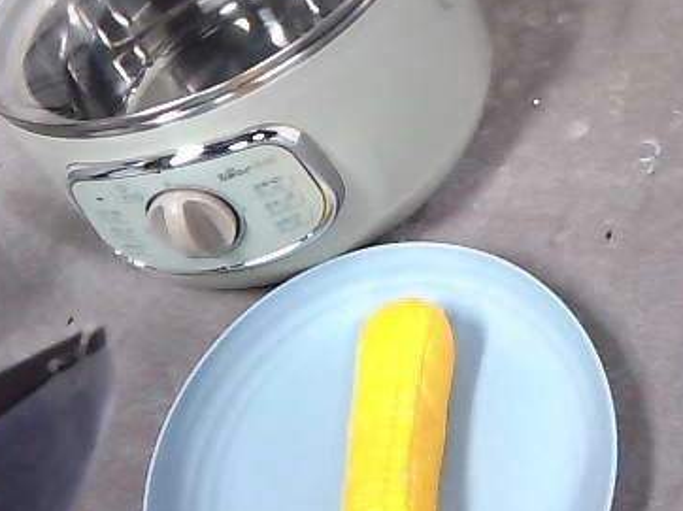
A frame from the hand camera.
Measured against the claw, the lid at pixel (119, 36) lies left.
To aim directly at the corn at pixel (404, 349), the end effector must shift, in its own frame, down.
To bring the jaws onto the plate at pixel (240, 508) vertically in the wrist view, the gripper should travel 191 mm down.
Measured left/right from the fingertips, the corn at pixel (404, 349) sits 3 mm left.
